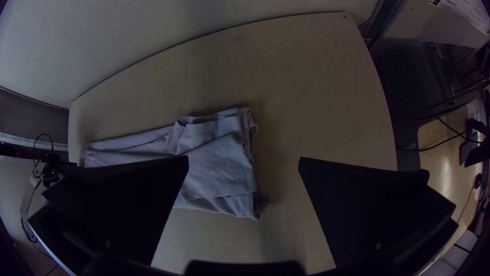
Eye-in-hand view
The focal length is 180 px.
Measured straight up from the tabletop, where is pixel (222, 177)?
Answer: about 0.025 meters
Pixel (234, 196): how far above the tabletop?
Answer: about 0.029 meters
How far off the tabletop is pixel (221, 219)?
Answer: about 0.000 meters
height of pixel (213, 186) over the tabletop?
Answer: about 0.023 meters
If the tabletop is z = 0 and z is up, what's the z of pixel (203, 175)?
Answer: about 0.019 meters
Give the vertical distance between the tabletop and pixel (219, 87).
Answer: about 0.000 meters
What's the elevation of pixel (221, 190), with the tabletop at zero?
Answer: about 0.027 meters
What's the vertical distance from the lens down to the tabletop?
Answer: about 0.345 meters
